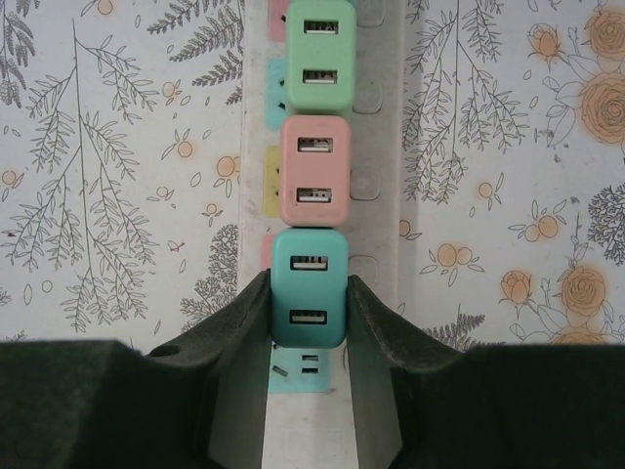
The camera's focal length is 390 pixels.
How much distance separates the camera from the teal plug seen at (310, 287), in inches? Digits only.
5.3

Does the gap between the lens and the point at (253, 444) exceed 2 inches?
yes

How far is the teal plug seen at (310, 287) located from the point at (153, 193), in inches? Digits only.
4.8

